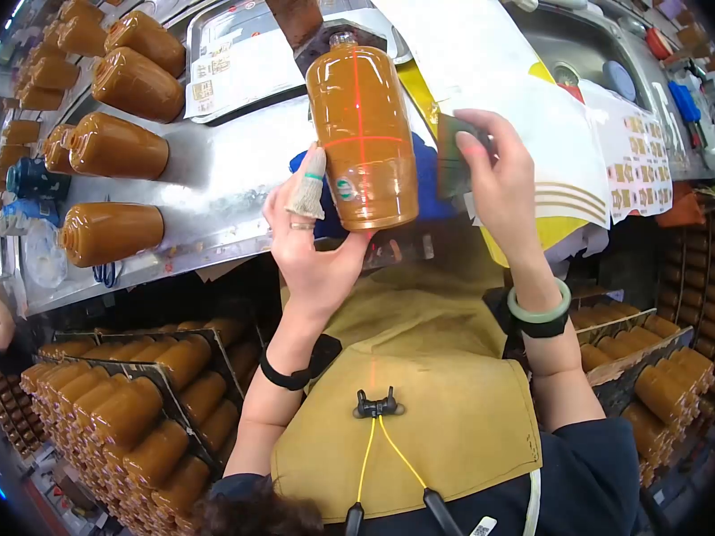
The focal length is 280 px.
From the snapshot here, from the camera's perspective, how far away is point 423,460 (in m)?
0.15

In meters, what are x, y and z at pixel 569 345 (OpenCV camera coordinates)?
(0.247, 0.092, 0.240)

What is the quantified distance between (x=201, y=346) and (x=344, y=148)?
58.7cm

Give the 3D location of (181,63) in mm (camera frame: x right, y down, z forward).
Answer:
(-308, -356, 305)

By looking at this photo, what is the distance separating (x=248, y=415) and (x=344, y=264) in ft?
0.84

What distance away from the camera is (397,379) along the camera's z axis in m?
0.22

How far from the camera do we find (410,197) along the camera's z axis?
239mm

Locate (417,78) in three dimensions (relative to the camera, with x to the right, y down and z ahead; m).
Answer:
(0.078, -0.242, 0.286)

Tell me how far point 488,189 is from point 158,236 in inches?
17.43

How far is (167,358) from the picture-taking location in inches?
18.71

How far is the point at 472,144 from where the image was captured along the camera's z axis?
22.6 cm

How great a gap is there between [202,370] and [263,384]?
0.38 metres

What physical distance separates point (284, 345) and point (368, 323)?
0.470ft

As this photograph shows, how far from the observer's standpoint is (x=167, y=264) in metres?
0.36

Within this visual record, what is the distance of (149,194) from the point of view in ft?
1.16

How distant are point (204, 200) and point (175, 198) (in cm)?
6.3

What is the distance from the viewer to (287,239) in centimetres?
21.7

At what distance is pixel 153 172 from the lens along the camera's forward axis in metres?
0.33
